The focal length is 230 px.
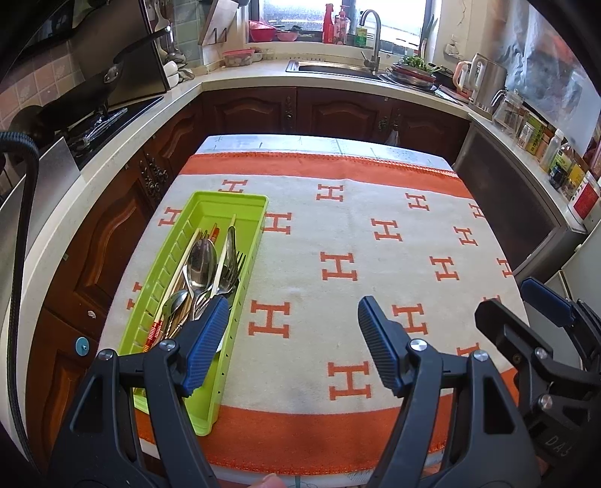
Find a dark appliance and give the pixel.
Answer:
(503, 210)

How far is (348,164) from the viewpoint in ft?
1.508

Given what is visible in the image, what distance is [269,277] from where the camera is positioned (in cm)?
28.9

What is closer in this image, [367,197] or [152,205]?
[367,197]

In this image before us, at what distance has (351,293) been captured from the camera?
10.92 inches

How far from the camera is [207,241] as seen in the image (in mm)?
260

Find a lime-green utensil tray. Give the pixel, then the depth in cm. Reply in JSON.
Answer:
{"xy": [233, 197], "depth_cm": 32.4}

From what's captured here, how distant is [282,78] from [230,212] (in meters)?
0.601

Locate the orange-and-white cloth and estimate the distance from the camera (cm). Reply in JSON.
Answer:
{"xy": [375, 244], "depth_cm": 32.9}

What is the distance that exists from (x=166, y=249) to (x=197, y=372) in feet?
0.758

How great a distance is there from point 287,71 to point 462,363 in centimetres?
94.3

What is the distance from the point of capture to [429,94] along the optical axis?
2.340ft

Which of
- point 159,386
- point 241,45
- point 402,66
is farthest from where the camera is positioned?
point 241,45

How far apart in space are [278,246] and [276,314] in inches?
3.90

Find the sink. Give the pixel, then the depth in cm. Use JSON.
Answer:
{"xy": [338, 69], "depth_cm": 89.4}

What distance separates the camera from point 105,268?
1.123 feet

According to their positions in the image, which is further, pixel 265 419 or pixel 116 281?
pixel 116 281

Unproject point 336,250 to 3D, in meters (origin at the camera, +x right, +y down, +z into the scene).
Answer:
(0.058, 0.020, 0.320)

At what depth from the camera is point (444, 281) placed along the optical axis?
0.947 feet

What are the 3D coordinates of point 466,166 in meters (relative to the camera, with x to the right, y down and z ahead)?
(0.736, -0.299, 0.755)

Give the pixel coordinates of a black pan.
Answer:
[86,94]

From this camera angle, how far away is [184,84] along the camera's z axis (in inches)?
25.76

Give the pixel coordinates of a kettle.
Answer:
(484, 80)
